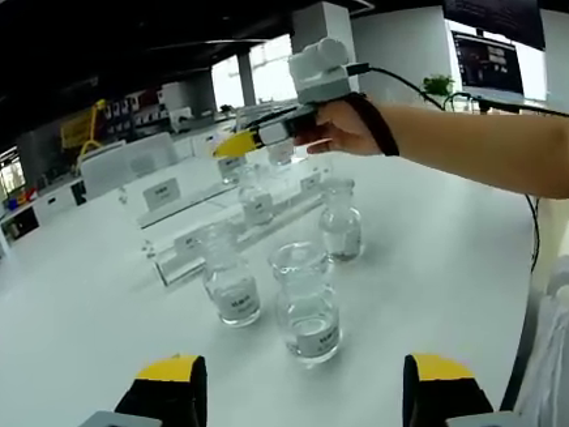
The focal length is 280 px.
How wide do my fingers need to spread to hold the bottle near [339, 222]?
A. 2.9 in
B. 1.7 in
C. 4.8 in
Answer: B. 1.7 in
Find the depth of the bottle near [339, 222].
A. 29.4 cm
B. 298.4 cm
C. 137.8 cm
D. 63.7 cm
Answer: A. 29.4 cm
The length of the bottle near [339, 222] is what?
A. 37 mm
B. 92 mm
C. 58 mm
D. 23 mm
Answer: B. 92 mm
